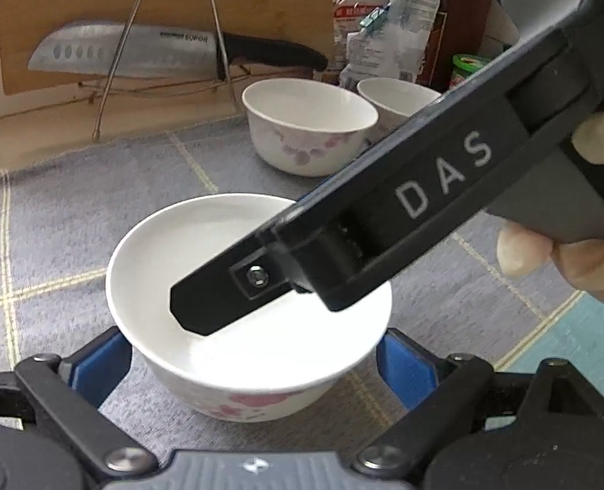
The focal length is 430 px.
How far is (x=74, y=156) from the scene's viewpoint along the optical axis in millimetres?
315

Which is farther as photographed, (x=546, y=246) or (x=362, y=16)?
(x=362, y=16)

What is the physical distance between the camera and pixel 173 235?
7.36 inches

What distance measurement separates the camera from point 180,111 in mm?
405

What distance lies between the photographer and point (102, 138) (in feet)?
1.137

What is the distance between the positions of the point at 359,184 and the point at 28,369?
8.4cm

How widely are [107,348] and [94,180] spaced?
0.702 feet

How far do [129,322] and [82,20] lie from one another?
29.7 cm

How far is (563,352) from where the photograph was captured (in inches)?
9.56

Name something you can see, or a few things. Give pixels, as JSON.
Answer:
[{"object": "wire rack", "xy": [114, 64]}]

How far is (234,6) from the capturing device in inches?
14.81

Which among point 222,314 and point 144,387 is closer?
point 222,314

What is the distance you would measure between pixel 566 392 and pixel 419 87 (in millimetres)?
411

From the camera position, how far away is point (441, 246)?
0.998 ft

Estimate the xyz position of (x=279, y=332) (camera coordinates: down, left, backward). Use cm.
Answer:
(3.7, 0.9, -18.1)

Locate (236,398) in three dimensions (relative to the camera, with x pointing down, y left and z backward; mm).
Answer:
(46, 19, -123)

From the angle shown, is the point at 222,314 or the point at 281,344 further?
the point at 281,344

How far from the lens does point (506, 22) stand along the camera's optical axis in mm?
557
